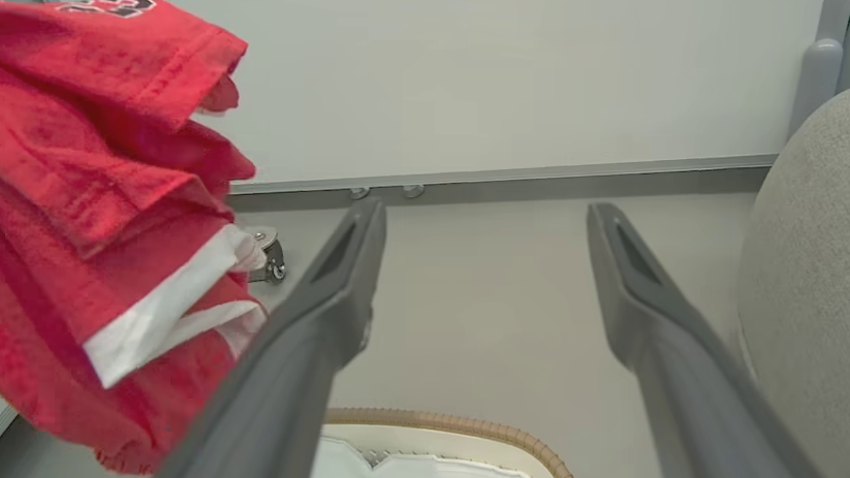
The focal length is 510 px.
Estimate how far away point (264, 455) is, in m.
0.062
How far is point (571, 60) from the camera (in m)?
0.634
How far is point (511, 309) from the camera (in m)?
0.685
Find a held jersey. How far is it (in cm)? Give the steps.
Position in the image: (23, 196)
Edge pixels: (31, 4), (45, 431)
Span in the image = sqrt((45 - 31)**2 + (431 - 4)**2) = 427 px
Physical span ~ 15.4 cm
Depth = focal length * physical span / span in the image = 510 * 15.4 / 427 = 18.4 cm
